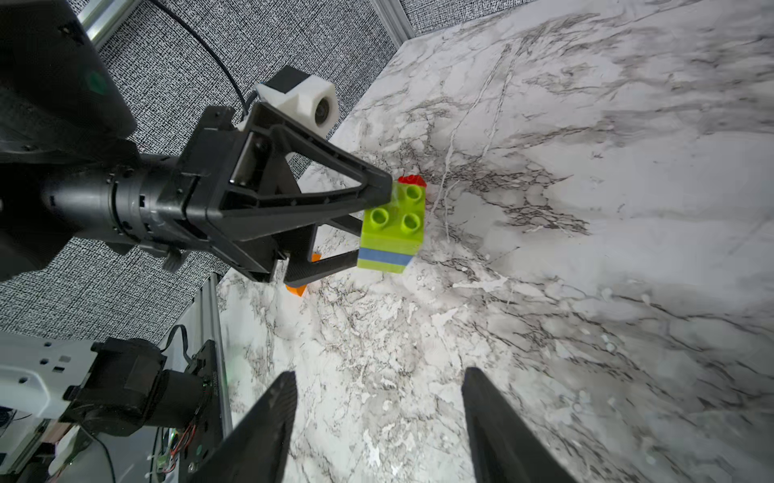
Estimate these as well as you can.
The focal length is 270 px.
[request] I'm teleoperating. How do I nudge the gripper in its own frame to get to the lime-blue-lime stem @ 392,228?
[reply] 7 millimeters right, 27 millimeters up and 67 millimeters forward from the fingertips.
